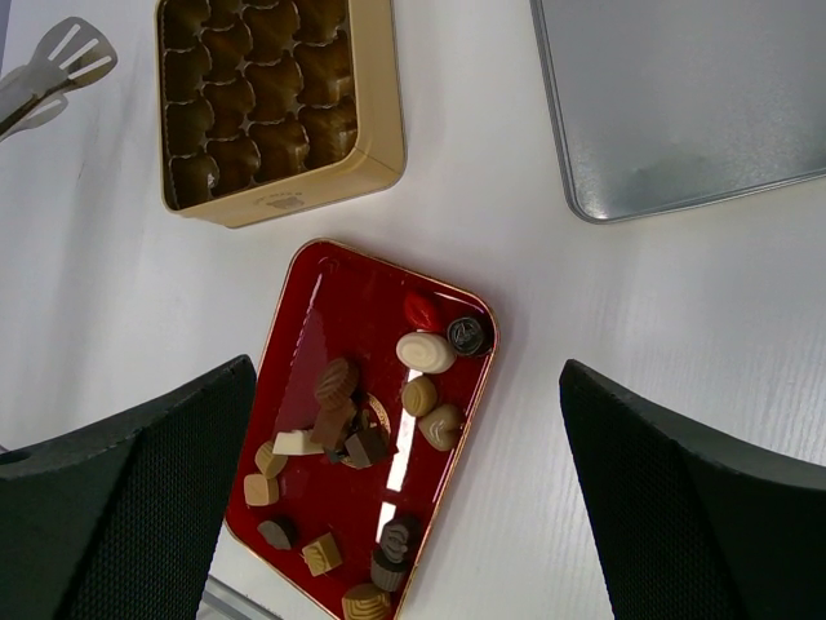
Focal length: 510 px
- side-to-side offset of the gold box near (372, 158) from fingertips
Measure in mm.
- 25 millimetres left
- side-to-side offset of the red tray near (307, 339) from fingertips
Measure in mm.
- 79 millimetres left
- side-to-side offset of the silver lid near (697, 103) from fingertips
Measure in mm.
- 154 millimetres right
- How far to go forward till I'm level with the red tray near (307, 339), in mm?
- 145 millimetres
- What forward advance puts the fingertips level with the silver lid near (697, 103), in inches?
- 7.0 inches
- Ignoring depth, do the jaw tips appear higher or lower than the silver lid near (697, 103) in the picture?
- lower
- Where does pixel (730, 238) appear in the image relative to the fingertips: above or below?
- above
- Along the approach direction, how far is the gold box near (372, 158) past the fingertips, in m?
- 0.191 metres
